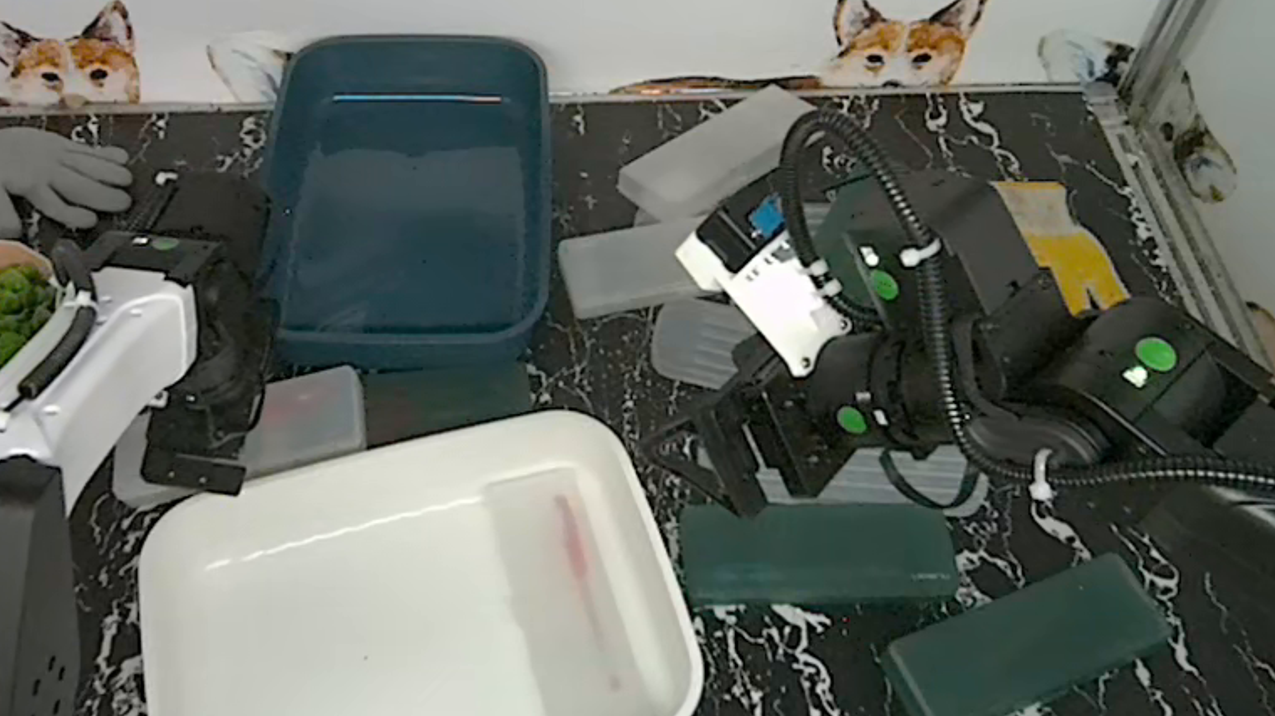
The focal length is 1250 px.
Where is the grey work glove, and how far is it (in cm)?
(7, 170), 118.5 cm
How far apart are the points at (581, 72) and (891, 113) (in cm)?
31.0
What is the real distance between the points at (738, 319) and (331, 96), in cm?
44.3
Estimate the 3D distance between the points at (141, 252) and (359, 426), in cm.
31.1
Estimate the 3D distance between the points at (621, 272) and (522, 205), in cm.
12.6
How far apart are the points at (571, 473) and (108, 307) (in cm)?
44.4
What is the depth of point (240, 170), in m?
1.193
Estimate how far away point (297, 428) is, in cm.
96.1
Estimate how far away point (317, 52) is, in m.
1.199
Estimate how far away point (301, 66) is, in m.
1.186
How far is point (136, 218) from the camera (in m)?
1.157
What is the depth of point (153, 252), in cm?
69.2
